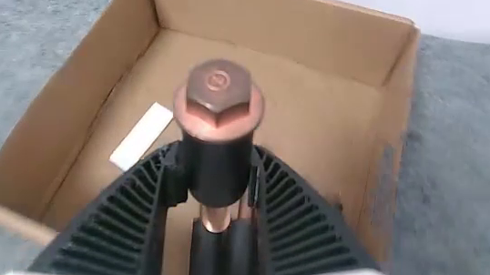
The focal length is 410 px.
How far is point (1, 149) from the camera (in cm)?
21.1
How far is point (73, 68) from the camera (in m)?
0.252
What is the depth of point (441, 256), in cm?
24.3
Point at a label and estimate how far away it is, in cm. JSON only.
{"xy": [142, 134], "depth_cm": 28.2}
